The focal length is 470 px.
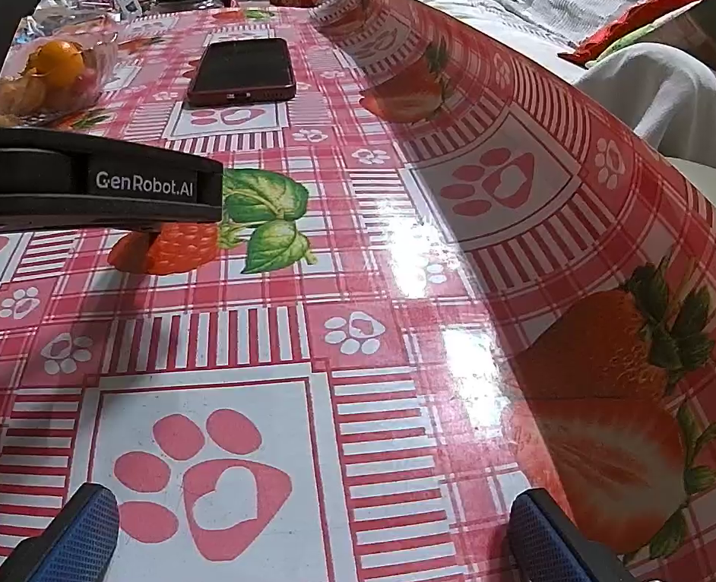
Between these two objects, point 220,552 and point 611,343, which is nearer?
point 220,552

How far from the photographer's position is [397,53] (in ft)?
1.136

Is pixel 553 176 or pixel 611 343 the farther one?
pixel 553 176

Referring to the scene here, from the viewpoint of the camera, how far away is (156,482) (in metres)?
0.107

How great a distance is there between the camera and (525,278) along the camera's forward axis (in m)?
0.168

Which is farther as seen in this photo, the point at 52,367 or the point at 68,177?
the point at 52,367

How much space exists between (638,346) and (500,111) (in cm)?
14.3

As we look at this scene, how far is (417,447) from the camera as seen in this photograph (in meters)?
0.123

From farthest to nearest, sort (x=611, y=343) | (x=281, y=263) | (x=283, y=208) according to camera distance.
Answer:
(x=283, y=208) > (x=281, y=263) > (x=611, y=343)

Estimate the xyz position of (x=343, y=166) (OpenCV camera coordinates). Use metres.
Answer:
(-0.006, -0.064, 0.233)

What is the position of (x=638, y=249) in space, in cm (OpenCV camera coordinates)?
(9.4, -1.7, 13.7)

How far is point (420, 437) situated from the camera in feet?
0.411

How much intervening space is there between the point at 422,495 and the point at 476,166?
0.161m

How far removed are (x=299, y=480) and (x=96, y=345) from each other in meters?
0.083

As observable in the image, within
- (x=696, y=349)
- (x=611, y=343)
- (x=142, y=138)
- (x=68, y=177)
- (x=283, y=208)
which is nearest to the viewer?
(x=68, y=177)

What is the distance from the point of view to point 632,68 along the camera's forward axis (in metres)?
0.562

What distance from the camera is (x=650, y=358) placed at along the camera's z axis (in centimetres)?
12.2

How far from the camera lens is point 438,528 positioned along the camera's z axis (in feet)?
0.346

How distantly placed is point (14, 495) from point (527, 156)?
0.230 metres

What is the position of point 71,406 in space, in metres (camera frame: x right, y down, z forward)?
(-0.087, 0.033, 0.120)

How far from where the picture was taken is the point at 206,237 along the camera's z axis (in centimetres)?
18.3

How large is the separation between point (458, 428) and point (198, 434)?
2.90 inches

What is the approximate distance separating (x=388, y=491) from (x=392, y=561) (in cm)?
1.9
